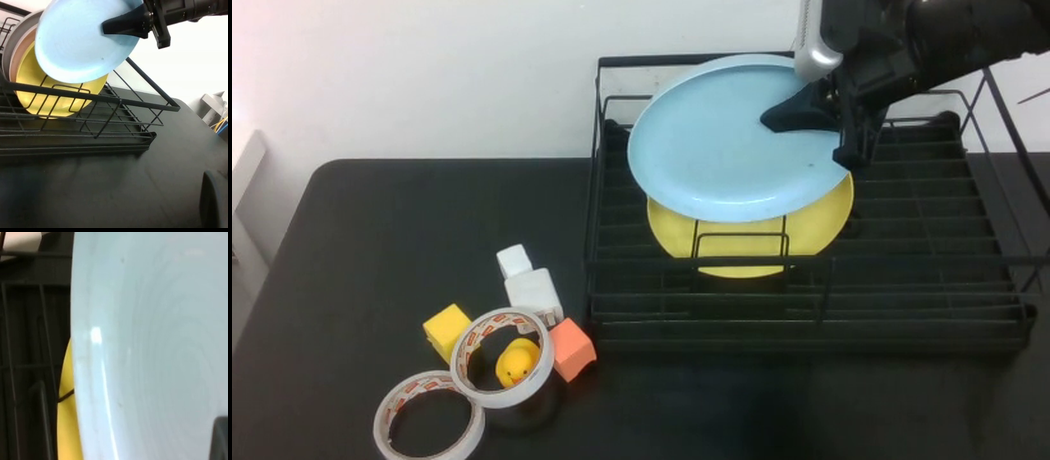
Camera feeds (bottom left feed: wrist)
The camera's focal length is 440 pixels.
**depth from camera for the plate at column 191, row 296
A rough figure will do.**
approximately 15 cm

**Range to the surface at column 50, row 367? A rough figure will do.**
approximately 33 cm

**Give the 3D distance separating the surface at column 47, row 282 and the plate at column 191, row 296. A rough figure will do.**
approximately 22 cm

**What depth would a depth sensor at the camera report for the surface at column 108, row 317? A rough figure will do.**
approximately 21 cm

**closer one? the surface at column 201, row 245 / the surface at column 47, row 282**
the surface at column 201, row 245

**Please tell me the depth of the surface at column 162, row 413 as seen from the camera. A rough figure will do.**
approximately 18 cm

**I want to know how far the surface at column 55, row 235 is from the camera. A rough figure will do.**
approximately 39 cm

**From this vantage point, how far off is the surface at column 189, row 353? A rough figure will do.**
approximately 16 cm

